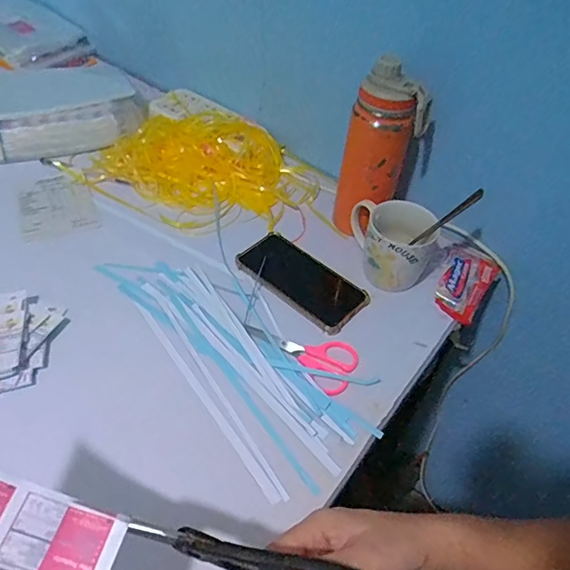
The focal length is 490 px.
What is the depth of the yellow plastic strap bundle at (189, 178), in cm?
74.3
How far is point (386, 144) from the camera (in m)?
0.589
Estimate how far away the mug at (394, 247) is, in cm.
62.2
